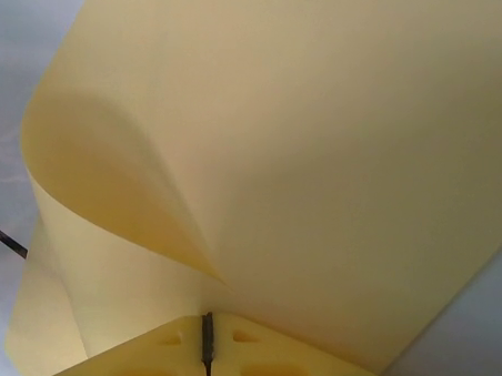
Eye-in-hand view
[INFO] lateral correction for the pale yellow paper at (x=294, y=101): Right
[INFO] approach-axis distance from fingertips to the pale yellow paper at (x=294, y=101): 0.006 m
